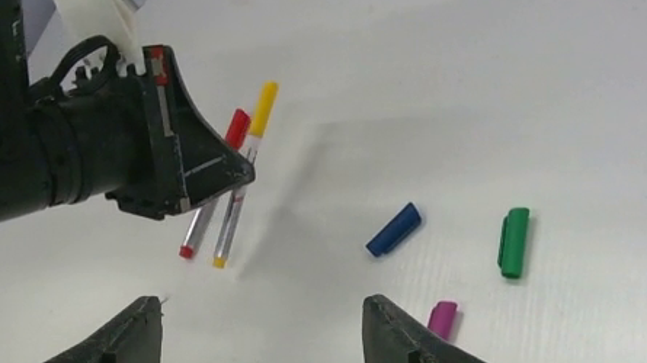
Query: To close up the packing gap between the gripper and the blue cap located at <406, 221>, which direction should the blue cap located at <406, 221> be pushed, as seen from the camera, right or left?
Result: left
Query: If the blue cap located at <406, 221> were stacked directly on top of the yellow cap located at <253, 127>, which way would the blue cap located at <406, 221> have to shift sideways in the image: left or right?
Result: left
